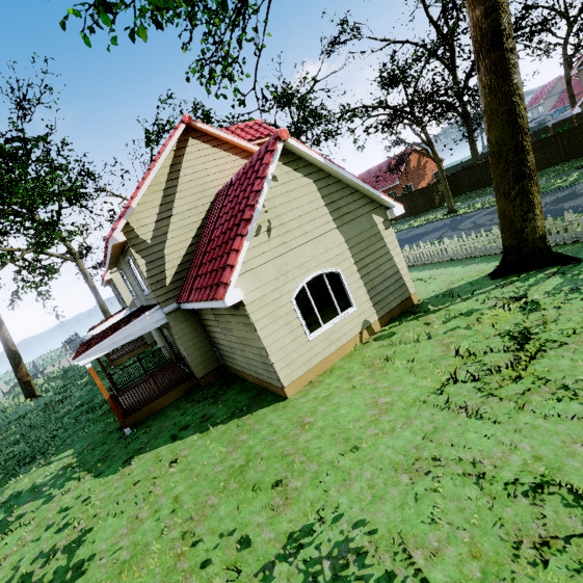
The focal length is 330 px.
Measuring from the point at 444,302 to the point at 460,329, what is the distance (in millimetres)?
2194

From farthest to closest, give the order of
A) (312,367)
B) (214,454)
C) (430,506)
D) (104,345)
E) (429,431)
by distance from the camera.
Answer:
(104,345) > (312,367) > (214,454) > (429,431) > (430,506)

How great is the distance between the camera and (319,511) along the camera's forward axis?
5199mm

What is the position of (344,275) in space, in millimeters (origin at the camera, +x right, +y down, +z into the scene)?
(1615, -476, 10198)

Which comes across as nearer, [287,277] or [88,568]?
[88,568]

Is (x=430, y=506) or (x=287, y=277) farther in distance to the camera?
(x=287, y=277)

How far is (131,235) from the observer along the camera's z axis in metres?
11.8

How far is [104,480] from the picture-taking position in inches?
359

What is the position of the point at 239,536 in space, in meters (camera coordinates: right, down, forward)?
(-0.86, 4.03, 5.43)

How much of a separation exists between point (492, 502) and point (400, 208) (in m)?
8.89

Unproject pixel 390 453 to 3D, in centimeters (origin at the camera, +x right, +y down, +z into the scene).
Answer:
(170, 279, 572)

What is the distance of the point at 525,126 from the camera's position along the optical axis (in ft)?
31.1

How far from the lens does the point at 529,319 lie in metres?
7.81

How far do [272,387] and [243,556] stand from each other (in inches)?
189

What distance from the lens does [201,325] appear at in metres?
12.9

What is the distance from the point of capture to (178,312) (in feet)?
41.0

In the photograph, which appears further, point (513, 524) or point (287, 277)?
point (287, 277)

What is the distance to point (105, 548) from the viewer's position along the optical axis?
6.51 metres

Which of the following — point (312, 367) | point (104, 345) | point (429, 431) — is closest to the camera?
point (429, 431)

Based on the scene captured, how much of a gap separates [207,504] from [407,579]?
408cm

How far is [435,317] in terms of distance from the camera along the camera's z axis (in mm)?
9938

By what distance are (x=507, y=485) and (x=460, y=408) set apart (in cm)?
170

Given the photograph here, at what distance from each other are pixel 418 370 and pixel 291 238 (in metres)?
4.72
